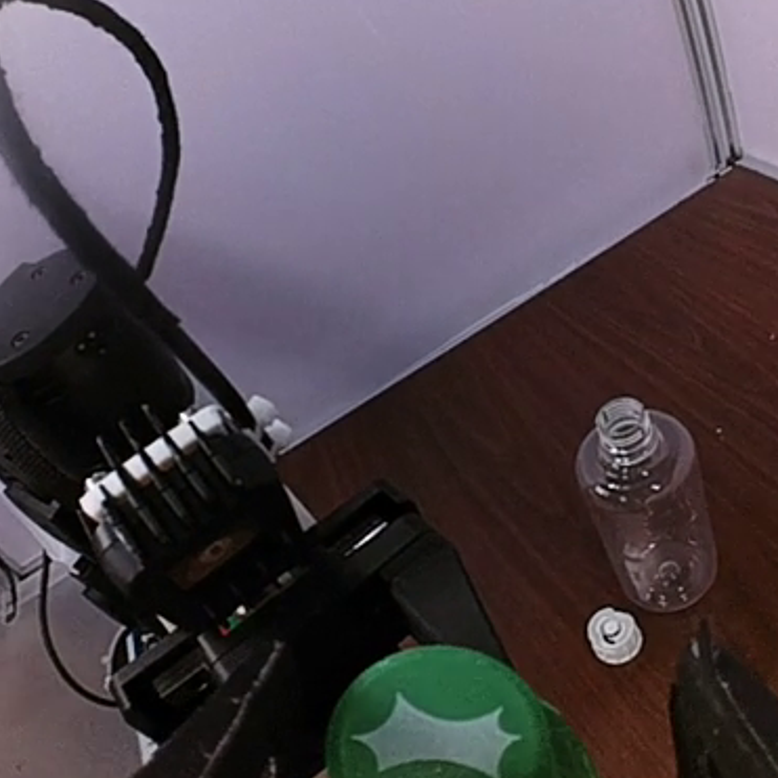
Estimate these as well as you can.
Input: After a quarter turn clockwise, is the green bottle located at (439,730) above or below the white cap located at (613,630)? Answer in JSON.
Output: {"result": "above"}
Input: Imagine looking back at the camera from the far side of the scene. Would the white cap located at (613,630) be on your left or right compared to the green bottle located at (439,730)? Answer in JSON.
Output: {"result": "left"}
